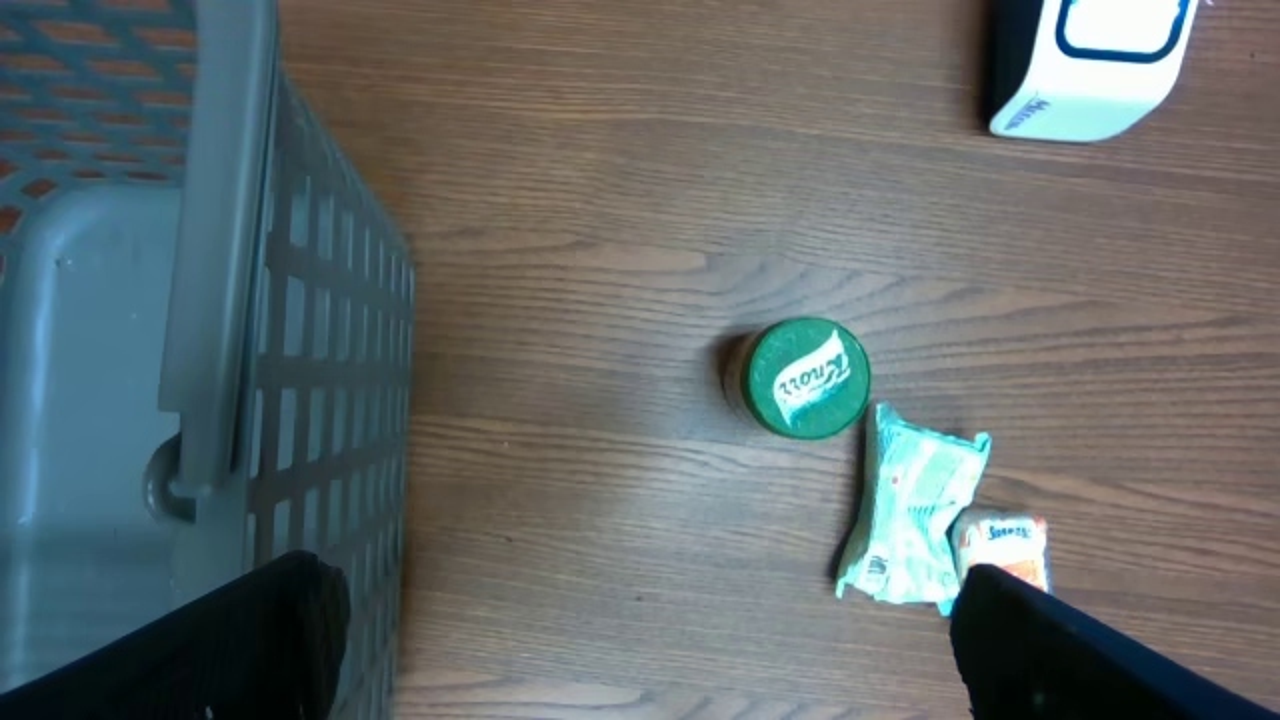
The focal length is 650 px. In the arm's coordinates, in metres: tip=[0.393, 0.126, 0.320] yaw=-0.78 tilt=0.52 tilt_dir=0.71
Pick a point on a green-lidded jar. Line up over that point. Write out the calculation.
Green-lidded jar: pixel (797, 373)
Where the gripper would land: (617, 445)
Offset right in the image: about 0.091 m
Offset up in the image: about 0.043 m
Image right, in the arm's axes = (cos(yaw), sin(yaw)) = (cos(-0.78), sin(-0.78)) = (0.711, -0.703)
Image up, in the arm's axes = (-sin(yaw), cos(yaw)) = (0.703, 0.711)
Move = offset right * image right + offset up * image up = 0.091 * (0.711, -0.703) + 0.043 * (0.703, 0.711) = (0.095, -0.033) m
Goal = tip + move = (0.393, 0.126) + (0.095, -0.033) = (0.488, 0.093) m
Distance to move = sqrt(0.095^2 + (-0.033)^2) = 0.101 m
Already lined up (within 0.02 m)? 0.101 >= 0.02, so no
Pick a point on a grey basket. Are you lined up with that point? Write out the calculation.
Grey basket: pixel (207, 271)
Where the gripper would land: (617, 445)
Offset right in the image: about -0.097 m
Offset up in the image: about 0.057 m
Image right, in the arm's axes = (cos(yaw), sin(yaw)) = (cos(-0.78), sin(-0.78)) = (0.711, -0.703)
Image up, in the arm's axes = (-sin(yaw), cos(yaw)) = (0.703, 0.711)
Move = offset right * image right + offset up * image up = -0.097 * (0.711, -0.703) + 0.057 * (0.703, 0.711) = (-0.029, 0.109) m
Goal = tip + move = (0.393, 0.126) + (-0.029, 0.109) = (0.364, 0.235) m
Distance to move = sqrt((-0.029)^2 + 0.109^2) = 0.113 m
Lined up (within 0.02 m)? 0.113 >= 0.02, so no
